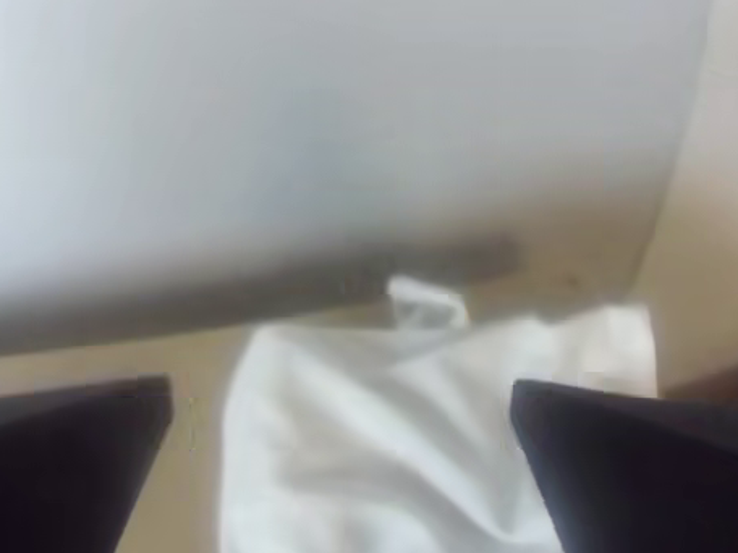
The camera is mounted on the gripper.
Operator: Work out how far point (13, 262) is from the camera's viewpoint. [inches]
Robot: About 23.0 inches
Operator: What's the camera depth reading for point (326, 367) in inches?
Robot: About 13.4 inches
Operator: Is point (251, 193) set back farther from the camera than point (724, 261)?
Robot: No
